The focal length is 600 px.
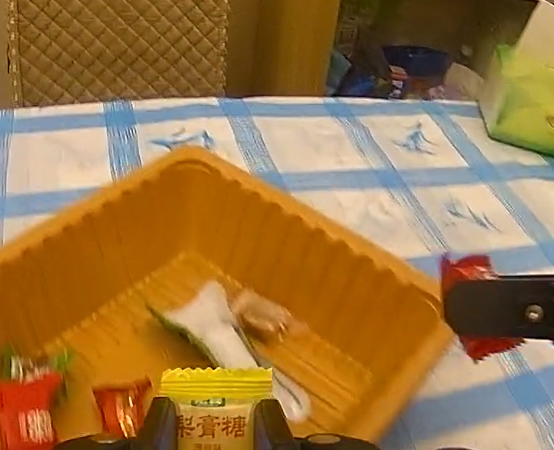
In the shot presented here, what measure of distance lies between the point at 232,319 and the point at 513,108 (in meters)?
0.409

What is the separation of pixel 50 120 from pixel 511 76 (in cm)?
46.1

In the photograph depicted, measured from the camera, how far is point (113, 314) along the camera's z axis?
1.176 feet

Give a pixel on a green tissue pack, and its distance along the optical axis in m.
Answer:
(547, 102), 0.580 m

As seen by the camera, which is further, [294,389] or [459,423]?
[459,423]

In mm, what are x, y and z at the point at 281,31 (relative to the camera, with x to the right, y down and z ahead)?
(14, -411, 1237)

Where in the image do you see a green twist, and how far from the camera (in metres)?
(18, 368), 0.298 metres

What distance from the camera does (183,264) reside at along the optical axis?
0.400 meters

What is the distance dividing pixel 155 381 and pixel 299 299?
103mm

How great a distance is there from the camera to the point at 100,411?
0.999 feet

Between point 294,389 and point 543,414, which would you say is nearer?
point 294,389

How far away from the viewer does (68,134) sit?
0.509 meters

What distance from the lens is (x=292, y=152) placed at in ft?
1.743

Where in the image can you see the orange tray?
(72,247)

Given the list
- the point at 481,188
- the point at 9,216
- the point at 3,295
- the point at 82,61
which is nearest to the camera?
the point at 3,295

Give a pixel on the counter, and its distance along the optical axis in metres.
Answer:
[394, 158], 0.552 metres

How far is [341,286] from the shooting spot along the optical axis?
0.352 meters

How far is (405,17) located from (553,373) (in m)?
1.199

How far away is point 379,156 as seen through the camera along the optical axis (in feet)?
1.808

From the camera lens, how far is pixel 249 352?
32.8 centimetres

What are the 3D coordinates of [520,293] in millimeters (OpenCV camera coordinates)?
(76, 20, 176)
